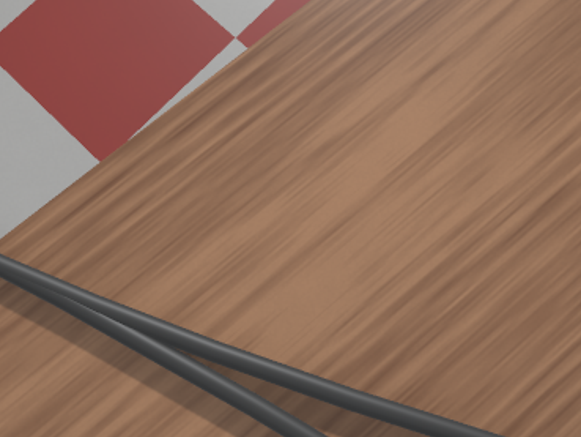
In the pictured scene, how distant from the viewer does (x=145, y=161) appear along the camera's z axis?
146mm

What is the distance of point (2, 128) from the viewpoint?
15.1cm

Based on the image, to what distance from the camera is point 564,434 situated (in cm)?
12.3

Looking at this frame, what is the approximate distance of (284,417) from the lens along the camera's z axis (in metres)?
0.125

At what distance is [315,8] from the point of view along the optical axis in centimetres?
15.2

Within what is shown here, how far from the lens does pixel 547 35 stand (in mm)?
145

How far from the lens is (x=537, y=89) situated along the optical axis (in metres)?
0.142

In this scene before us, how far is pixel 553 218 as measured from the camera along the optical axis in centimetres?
13.4
